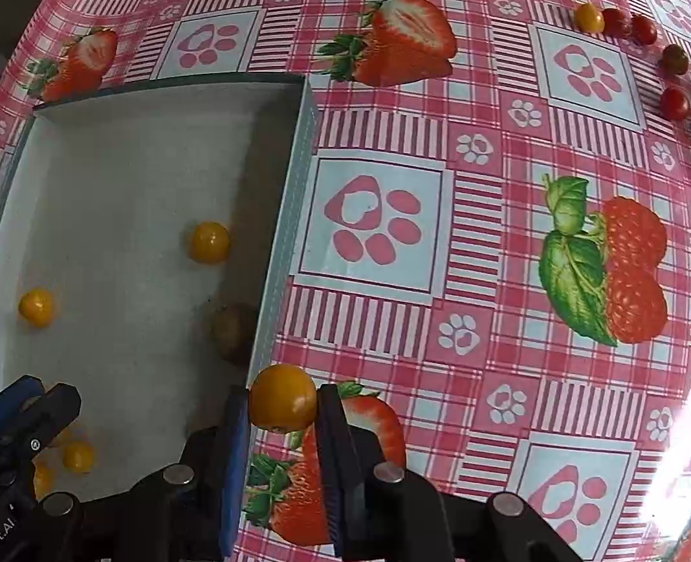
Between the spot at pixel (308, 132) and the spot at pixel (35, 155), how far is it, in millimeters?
203 millimeters

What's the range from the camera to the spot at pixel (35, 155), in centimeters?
21.1 centimeters

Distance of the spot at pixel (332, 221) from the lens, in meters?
0.192 meters

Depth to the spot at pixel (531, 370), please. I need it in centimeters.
16.8 centimeters

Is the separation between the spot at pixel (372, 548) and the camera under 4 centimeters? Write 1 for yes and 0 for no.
0

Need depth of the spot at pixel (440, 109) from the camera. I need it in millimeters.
196 millimeters

